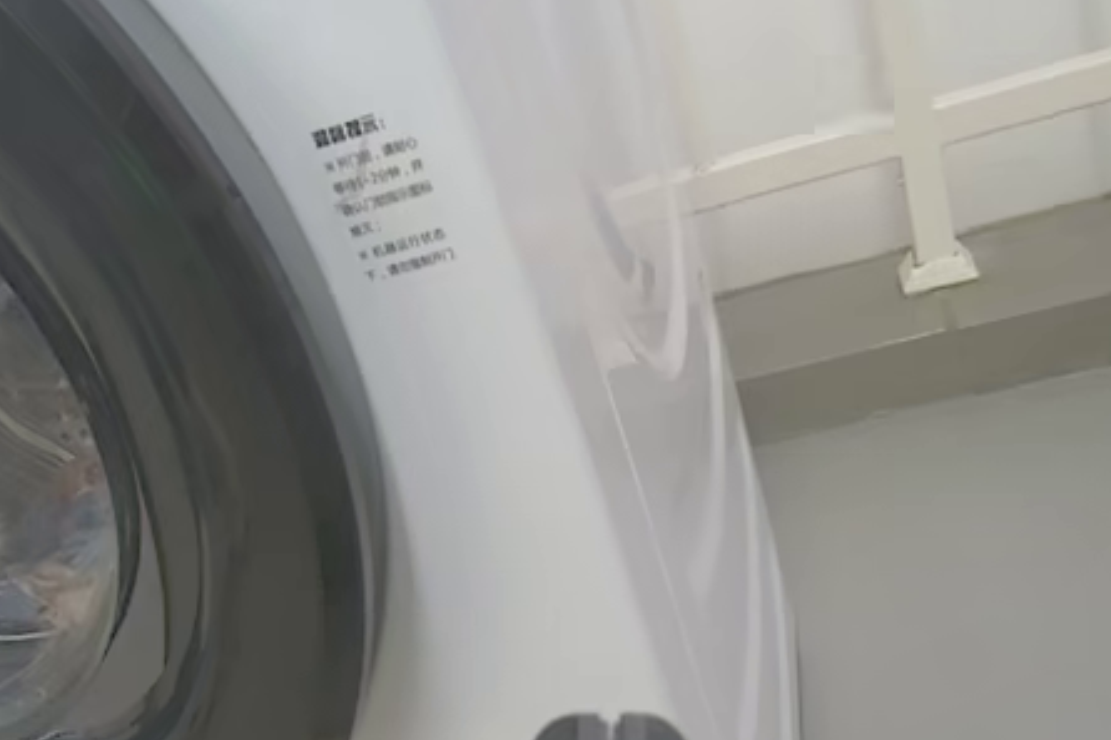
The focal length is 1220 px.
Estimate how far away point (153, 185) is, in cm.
31.0
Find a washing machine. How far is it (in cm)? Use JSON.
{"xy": [170, 462], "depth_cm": 37.0}
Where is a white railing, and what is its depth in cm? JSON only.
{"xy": [1025, 95], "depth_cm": 101.0}
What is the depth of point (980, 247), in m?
1.143
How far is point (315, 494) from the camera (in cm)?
35.9
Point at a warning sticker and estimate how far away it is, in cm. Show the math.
Location: (369, 158)
Opposite edges: (357, 114), (410, 273)
Size in pixels = √((410 − 357)² + (273 − 114)²) = 168 px
Physical size ≈ 4.5 cm
Distance = focal length × physical size ÷ size in pixels = 1220 × 4.5 ÷ 168 = 32.7 cm
